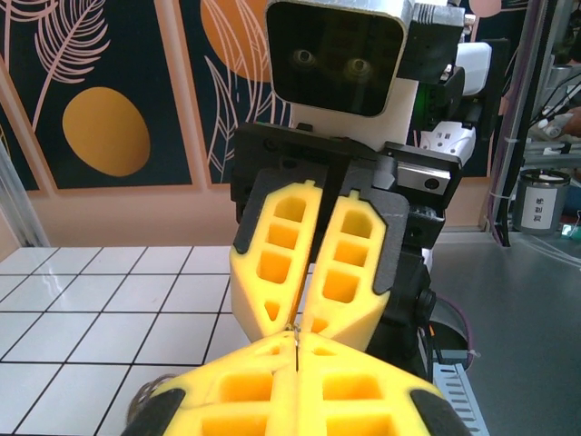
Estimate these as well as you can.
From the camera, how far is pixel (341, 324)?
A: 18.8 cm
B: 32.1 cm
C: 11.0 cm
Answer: C
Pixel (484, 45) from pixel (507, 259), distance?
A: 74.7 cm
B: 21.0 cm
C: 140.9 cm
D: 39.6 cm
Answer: D
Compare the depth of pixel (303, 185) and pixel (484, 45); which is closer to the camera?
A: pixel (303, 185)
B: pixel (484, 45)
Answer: A
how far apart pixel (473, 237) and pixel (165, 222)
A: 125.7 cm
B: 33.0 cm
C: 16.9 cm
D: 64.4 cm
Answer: D
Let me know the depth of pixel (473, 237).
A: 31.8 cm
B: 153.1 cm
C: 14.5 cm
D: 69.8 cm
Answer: D
